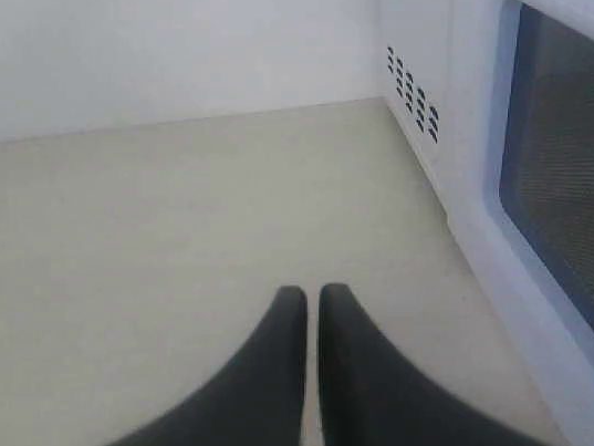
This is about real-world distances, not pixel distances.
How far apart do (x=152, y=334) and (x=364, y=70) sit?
15.54 inches

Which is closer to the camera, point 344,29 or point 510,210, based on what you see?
point 510,210

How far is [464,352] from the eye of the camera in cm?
34.0

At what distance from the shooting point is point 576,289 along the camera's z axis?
0.281m

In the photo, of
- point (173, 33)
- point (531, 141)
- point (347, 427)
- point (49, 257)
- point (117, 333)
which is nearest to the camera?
point (347, 427)

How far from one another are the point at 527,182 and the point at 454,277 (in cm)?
10.2

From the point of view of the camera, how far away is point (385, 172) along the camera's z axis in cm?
52.2

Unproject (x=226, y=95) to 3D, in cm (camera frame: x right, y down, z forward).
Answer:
(-8.2, -14.7, 62.8)

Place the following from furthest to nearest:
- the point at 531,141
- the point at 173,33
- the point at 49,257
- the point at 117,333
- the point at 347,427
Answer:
the point at 173,33
the point at 49,257
the point at 117,333
the point at 531,141
the point at 347,427

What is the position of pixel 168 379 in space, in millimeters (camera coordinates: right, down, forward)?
(-79, 96, 346)

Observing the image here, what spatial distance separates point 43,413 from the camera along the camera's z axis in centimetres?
33.5

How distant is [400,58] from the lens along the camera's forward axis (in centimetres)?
52.0

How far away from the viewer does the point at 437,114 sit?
424mm

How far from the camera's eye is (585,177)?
0.256m

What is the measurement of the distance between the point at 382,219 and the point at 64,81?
38.7 cm

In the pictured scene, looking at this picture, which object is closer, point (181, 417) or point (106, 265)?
point (181, 417)

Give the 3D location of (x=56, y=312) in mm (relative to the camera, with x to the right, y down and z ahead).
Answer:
(-173, 64, 405)

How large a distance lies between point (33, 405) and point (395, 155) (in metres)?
0.374

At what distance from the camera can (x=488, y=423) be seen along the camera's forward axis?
0.064 m

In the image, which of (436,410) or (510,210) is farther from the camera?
(510,210)

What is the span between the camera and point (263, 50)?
0.599 metres

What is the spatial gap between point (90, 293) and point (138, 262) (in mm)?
43

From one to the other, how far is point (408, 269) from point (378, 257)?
1.04 inches
